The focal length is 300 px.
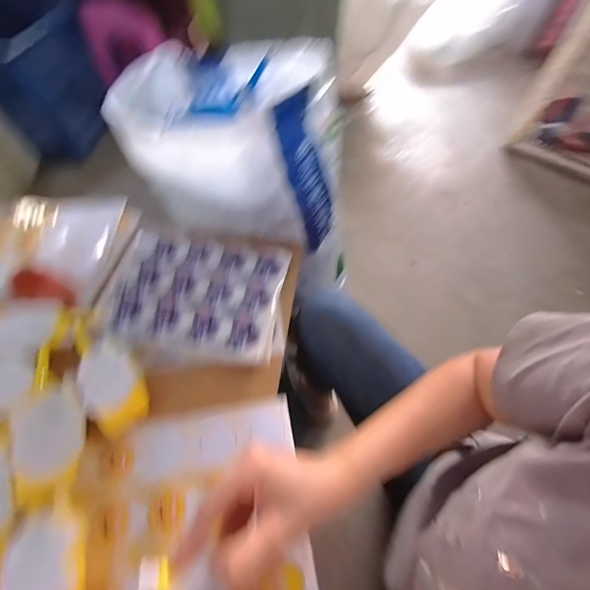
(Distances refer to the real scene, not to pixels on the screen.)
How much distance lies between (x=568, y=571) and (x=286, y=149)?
1.409ft

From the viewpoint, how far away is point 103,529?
12.52 inches

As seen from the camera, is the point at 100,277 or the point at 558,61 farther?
the point at 558,61

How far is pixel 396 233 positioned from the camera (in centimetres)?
116.2

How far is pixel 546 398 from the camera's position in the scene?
0.673 ft

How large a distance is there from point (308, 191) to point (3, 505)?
1.690 feet

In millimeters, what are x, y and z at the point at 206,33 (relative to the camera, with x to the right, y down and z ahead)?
(-507, -1505, 1698)

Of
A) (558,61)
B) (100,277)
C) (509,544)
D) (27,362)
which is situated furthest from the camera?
(558,61)

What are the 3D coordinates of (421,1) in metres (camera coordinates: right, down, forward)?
(0.607, -1.411, 1.418)

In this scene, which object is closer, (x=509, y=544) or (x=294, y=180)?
(x=509, y=544)

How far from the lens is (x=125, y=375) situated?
38.4 centimetres

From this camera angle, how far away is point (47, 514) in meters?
0.309

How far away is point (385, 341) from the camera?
431mm

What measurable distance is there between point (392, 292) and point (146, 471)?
886 mm

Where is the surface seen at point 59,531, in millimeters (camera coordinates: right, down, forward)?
(-244, 245, 305)

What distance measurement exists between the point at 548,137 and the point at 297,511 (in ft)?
6.111

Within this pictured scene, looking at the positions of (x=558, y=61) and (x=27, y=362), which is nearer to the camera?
(x=27, y=362)

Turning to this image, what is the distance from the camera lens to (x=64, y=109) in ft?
4.560

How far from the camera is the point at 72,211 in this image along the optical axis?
57.2cm

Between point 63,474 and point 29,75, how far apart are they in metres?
1.734

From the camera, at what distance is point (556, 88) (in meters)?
1.363

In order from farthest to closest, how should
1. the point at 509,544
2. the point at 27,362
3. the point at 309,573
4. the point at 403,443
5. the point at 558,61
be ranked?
the point at 558,61 > the point at 27,362 > the point at 309,573 > the point at 403,443 > the point at 509,544

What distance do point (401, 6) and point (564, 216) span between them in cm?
127.7
